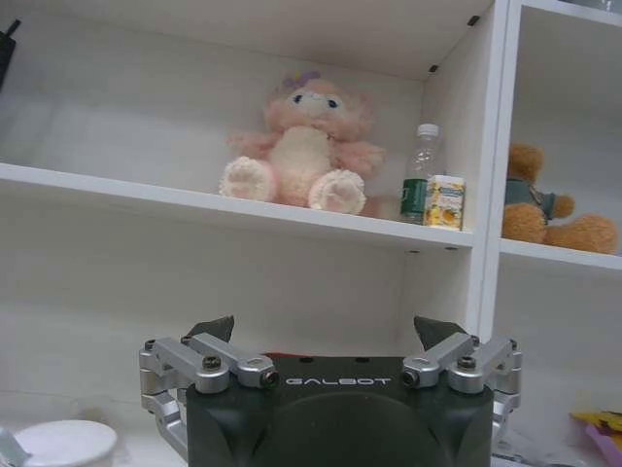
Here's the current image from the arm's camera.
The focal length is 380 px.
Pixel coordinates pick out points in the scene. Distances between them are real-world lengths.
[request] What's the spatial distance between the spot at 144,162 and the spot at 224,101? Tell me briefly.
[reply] Estimated: 18.7 centimeters.
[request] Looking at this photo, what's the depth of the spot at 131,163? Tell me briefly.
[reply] The camera is 68.9 centimeters from the spot at 131,163.
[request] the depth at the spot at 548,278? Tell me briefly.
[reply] Looks like 75.4 centimeters.
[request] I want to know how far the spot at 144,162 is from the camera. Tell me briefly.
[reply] The depth is 69.1 centimeters.
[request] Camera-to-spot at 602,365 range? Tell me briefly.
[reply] The camera is 75.6 centimeters from the spot at 602,365.
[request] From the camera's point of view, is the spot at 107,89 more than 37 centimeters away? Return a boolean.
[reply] True
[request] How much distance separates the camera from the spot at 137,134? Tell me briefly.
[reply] 69.3 centimeters.
